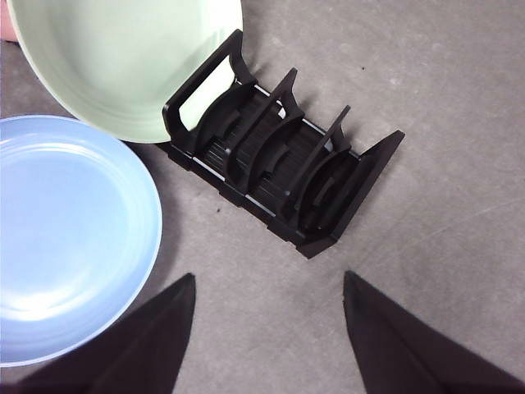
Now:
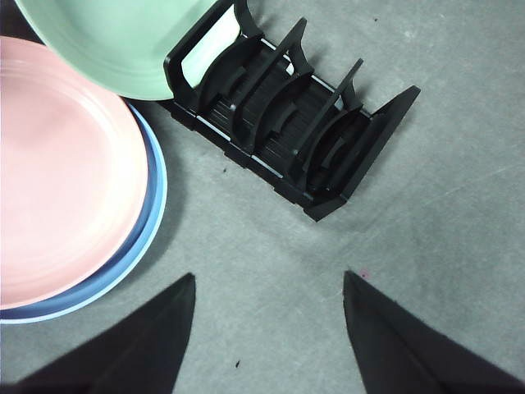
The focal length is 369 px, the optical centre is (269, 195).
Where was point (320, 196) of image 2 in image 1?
[312, 234]
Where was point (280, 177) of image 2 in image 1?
[273, 216]
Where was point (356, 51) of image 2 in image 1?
[344, 97]
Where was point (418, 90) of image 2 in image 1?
[403, 135]
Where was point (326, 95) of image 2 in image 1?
[316, 137]
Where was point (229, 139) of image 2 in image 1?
[223, 179]
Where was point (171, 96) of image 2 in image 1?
[169, 139]
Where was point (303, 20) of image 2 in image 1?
[294, 69]
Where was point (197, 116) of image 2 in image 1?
[193, 158]
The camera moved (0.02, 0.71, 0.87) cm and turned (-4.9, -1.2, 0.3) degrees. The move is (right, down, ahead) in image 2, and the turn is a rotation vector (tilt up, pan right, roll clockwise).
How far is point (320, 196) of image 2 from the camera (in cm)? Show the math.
Same point in image 1: (312, 234)
Lens distortion: small
With the camera's turn undone = (312, 234) rotated by (4.9, 1.2, -0.3) degrees = (320, 202)
Disparity in y = 202 − 196 = 6 px, too small to triangulate
Depth ≈ 32.0 cm
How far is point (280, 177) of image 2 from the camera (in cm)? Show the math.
Same point in image 1: (273, 216)
Lens distortion: small
With the camera's turn undone = (273, 216) rotated by (4.9, 1.2, -0.3) degrees = (281, 184)
Disparity in y = 184 − 177 = 7 px, too small to triangulate
Depth ≈ 32.7 cm
